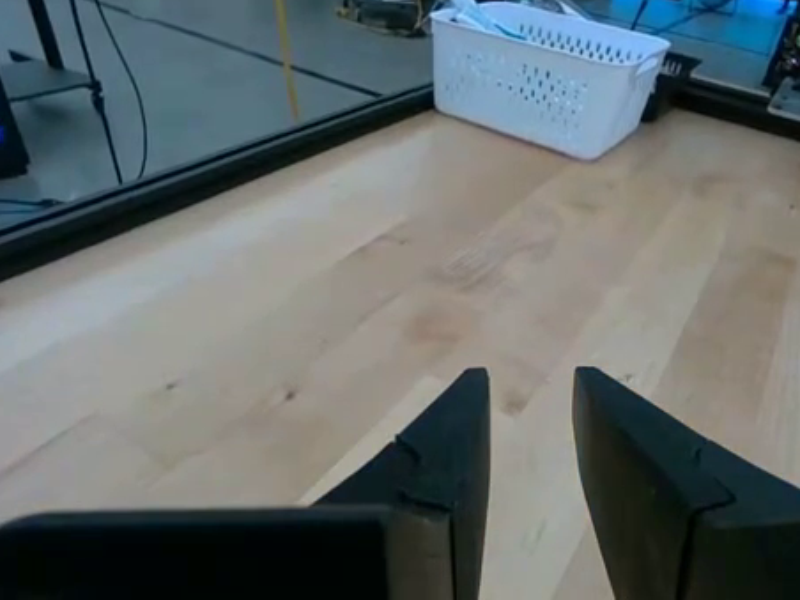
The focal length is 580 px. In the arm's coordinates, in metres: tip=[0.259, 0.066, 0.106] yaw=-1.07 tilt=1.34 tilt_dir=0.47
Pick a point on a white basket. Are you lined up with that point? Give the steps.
White basket: at (542, 73)
Going straight down, the gripper lands: below the picture
Offset right in the picture ≈ 0.047 m
Offset up in the picture ≈ 0.409 m
Picture right, in the arm's axes = (cos(yaw), sin(yaw)) = (cos(-1.07), sin(-1.07)) = (0.480, -0.877)
Picture up, in the arm's axes = (-sin(yaw), cos(yaw)) = (0.877, 0.480)
Move = offset right × picture right + offset up × picture up = 0.047 × (0.480, -0.877) + 0.409 × (0.877, 0.480) = (0.381, 0.155) m
New position = tip + move = (0.259, 0.066) + (0.381, 0.155) = (0.640, 0.221) m
Distance to move = √(0.381² + 0.155²) = 0.411 m
Lined up (within 0.02 m)? 0.411 ≥ 0.02, so no
